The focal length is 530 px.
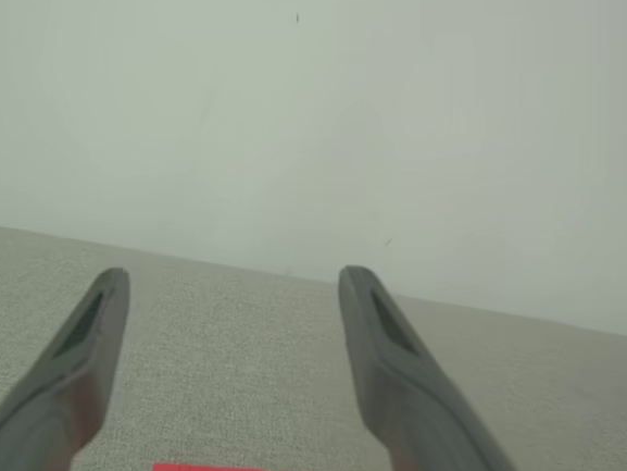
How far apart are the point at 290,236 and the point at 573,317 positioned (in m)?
0.423

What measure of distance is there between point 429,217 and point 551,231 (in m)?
0.166

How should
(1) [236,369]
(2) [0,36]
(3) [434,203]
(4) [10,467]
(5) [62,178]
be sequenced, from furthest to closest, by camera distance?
(3) [434,203] → (5) [62,178] → (2) [0,36] → (1) [236,369] → (4) [10,467]

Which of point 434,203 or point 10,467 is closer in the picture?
point 10,467

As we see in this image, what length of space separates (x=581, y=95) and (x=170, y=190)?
51.2cm

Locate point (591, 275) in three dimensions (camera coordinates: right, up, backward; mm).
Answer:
(376, -55, -789)

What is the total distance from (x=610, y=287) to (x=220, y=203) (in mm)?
553

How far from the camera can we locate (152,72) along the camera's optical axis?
1.950 feet

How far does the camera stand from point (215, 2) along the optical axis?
58.0 centimetres

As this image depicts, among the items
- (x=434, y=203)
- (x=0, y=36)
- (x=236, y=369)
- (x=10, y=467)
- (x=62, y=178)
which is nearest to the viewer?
(x=10, y=467)

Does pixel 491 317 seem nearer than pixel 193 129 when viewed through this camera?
Yes

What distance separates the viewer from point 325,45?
2.022 ft

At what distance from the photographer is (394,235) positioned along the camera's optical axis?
2.362 ft

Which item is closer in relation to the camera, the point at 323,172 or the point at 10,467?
the point at 10,467

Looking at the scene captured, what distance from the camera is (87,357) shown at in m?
0.079

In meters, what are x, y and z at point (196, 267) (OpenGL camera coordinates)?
(-0.107, -0.030, -0.482)

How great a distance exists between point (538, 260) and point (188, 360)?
1.885 ft

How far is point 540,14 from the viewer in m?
0.646

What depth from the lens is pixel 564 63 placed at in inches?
26.46

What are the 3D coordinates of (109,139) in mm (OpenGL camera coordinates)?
(-244, 116, -613)

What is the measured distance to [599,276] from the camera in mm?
792

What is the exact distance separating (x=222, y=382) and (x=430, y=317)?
246mm

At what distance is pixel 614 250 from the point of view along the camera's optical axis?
780mm
